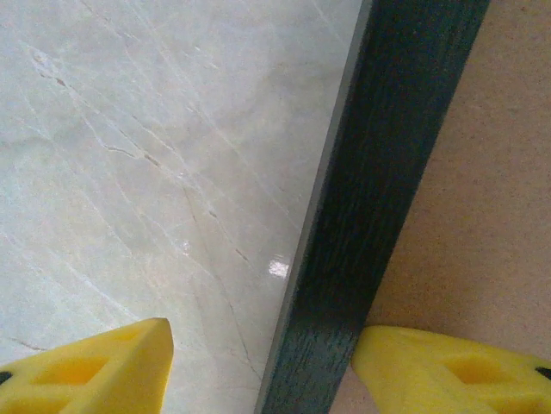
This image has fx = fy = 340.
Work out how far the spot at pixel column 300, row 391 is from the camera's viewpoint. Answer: 9.9 cm or so.
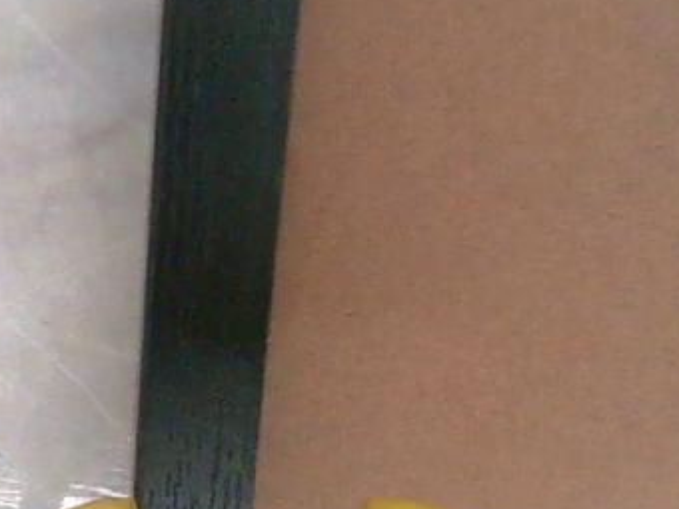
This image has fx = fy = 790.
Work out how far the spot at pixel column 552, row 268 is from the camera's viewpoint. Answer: 14.7 cm or so.
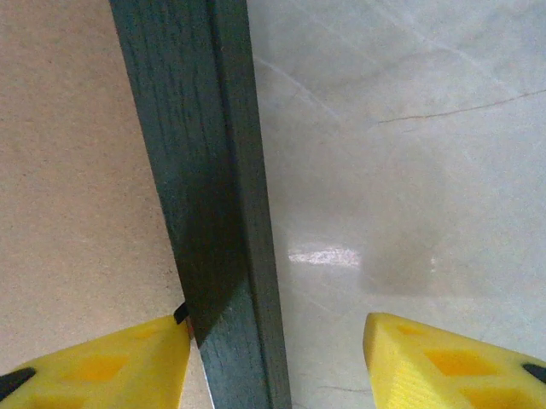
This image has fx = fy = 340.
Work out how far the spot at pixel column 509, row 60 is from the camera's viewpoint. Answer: 7.2 cm or so.
